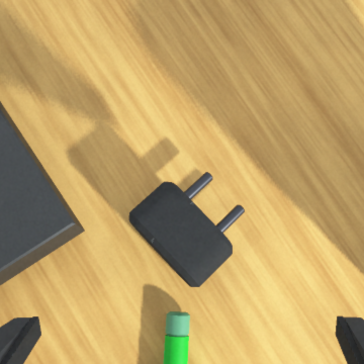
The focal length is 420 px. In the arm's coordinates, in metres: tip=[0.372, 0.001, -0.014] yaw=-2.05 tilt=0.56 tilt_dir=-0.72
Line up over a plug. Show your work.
Plug: pixel (184, 231)
Going straight down, the gripper lands at: (179, 314)
Offset right in the picture ≈ 0.000 m
Offset up in the picture ≈ 0.032 m
Picture right, in the arm's axes = (cos(yaw), sin(yaw)) = (cos(-2.05), sin(-2.05)) = (-0.461, -0.887)
Picture up, in the arm's axes = (-sin(yaw), cos(yaw)) = (0.887, -0.461)
Move = offset right · picture right + offset up · picture up = 0.000 · (-0.461, -0.887) + 0.032 · (0.887, -0.461) = (0.028, -0.015) m
New position = tip + move = (0.372, 0.001) + (0.028, -0.015) = (0.400, -0.014) m
Distance to move = √(0.028² + (-0.015)²) = 0.032 m
Lined up to begin with (within 0.02 m)? 0.032 ≥ 0.02, so no
